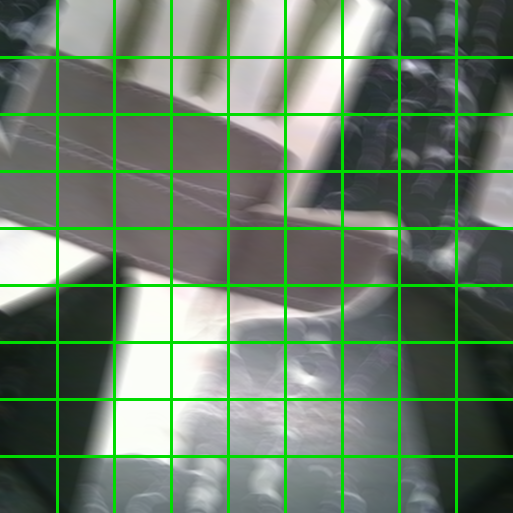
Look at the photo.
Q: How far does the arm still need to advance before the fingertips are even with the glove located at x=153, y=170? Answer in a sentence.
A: The forward offset of the glove located at x=153, y=170 from the gripper's fingertips along the gripper's pointing direction is 2.8 inches.
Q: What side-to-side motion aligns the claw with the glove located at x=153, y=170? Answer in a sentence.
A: The left/right gap between the gripper fingers and the glove located at x=153, y=170 measures 1.8 inches to the left.
